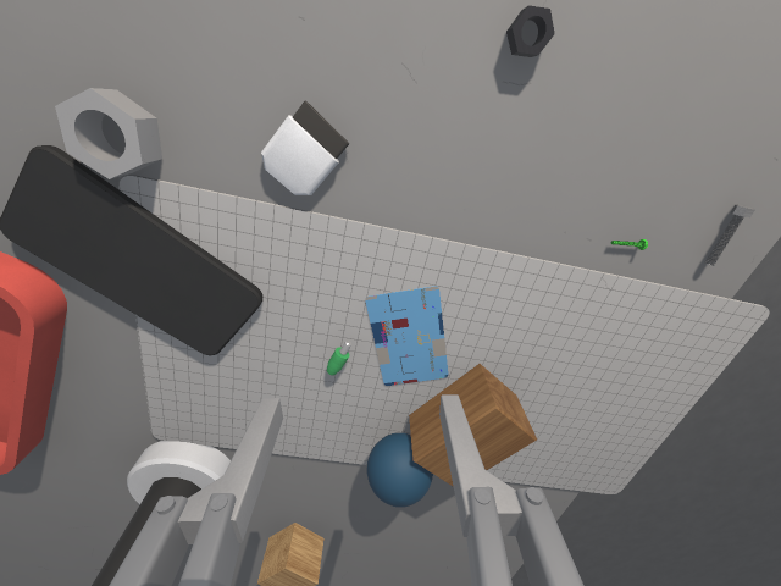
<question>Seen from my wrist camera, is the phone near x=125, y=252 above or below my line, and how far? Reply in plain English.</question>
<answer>Estimate: 0.028 m up.</answer>
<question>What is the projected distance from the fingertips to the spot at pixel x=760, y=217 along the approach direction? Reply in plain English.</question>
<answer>That'd be 0.121 m.</answer>
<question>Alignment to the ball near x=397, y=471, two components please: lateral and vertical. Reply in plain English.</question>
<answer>Slide 0.019 m right and 0.143 m down.</answer>
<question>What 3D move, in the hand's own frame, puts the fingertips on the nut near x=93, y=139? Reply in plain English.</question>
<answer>0.151 m left, 0.094 m up and 0.109 m forward from the fingertips.</answer>
